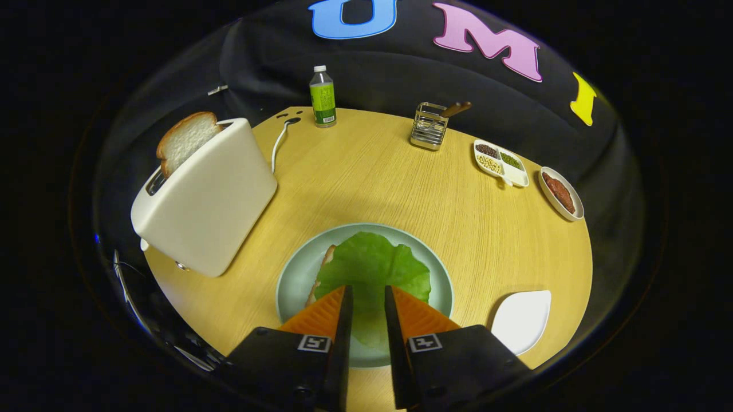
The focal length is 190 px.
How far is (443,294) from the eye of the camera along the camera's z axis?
19.2 centimetres

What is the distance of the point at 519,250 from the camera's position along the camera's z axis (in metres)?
0.253

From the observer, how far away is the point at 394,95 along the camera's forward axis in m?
0.500

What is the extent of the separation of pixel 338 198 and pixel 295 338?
26.4cm

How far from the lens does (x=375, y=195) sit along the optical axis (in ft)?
1.030

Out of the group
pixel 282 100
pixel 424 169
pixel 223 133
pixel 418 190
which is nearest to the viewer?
pixel 223 133

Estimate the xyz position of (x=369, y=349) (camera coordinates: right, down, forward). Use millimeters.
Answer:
(-3, 172, 155)

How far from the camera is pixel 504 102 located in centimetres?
37.0

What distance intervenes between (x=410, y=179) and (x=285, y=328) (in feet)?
1.080

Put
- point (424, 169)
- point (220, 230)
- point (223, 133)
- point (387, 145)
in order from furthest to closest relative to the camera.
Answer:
1. point (387, 145)
2. point (424, 169)
3. point (220, 230)
4. point (223, 133)

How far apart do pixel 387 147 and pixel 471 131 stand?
1.159ft

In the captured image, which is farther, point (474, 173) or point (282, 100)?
point (282, 100)

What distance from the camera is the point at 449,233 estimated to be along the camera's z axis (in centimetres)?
27.2

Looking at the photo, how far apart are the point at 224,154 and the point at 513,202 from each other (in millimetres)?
513

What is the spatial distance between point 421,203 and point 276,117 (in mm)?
641

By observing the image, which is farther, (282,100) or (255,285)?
(282,100)

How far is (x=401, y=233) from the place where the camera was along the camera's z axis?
0.745 feet

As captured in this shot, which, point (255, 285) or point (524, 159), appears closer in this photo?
point (255, 285)

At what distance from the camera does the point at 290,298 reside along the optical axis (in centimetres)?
18.3

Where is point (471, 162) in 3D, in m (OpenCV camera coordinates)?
(0.247, -0.146, 0.403)

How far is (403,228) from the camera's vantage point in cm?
27.6

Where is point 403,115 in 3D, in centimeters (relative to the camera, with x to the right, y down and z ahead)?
(11.0, -38.8, 56.1)

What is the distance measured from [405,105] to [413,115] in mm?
53
